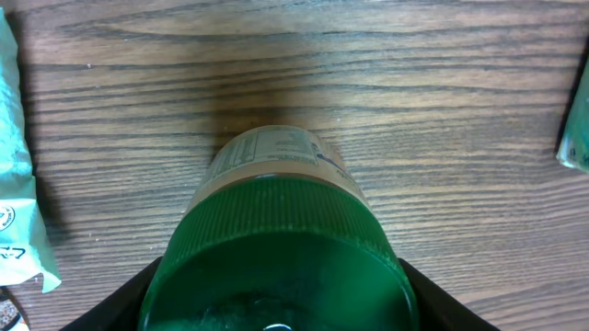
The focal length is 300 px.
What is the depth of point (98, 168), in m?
0.138
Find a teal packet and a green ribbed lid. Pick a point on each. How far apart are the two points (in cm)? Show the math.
Teal packet: at (28, 260), depth: about 12.6 cm
Green ribbed lid: at (279, 260), depth: about 6.1 cm
Gap across the image: about 11.2 cm
Depth gap = 12.6 - 6.1 = 6.5 cm
Straight-line distance = sqrt(gap across the image^2 + depth gap^2) = sqrt(11.2^2 + 6.5^2) = 12.9 cm
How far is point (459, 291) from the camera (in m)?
0.180
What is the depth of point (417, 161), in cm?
14.7
